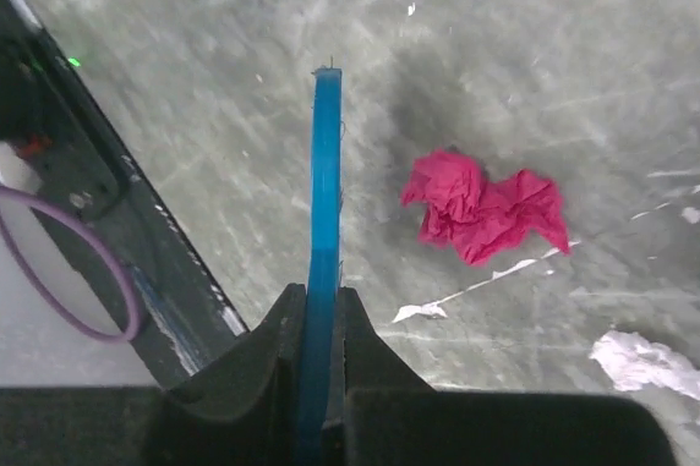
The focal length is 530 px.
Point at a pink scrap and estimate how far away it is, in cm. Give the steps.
Position in the image: (484, 214)
Opposite edges: (403, 194), (567, 233)
Span in pixels = √((567 - 403)² + (233 - 194)²) = 169 px
True span ≈ 7.5 cm
Distance = focal length × true span / span in pixels = 530 × 7.5 / 169 = 23.5 cm
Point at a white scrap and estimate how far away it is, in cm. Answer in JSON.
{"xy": [638, 361], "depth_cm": 23.3}
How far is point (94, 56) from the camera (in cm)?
33.1
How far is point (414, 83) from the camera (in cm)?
24.2
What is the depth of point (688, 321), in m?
0.224
